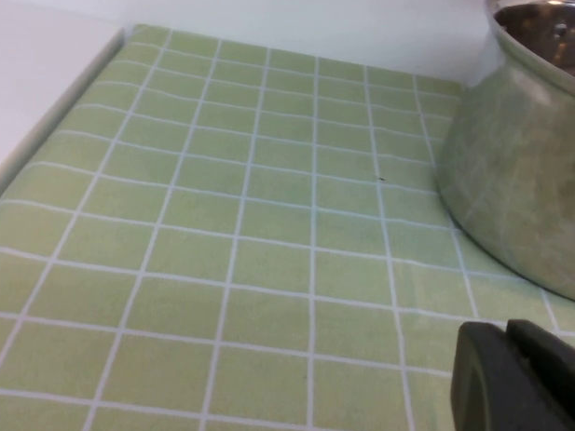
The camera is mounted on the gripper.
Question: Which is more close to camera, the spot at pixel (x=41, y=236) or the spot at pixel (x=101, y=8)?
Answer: the spot at pixel (x=41, y=236)

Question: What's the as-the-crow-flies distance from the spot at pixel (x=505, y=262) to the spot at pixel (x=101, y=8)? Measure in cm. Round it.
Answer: about 47cm

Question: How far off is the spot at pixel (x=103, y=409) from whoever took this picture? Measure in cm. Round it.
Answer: about 26cm

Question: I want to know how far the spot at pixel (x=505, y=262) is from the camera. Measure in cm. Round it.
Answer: about 38cm

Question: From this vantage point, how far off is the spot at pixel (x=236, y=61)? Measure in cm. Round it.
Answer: about 56cm

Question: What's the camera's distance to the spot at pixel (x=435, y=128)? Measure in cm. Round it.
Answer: about 52cm

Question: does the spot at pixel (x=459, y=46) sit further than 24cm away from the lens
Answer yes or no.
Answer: yes

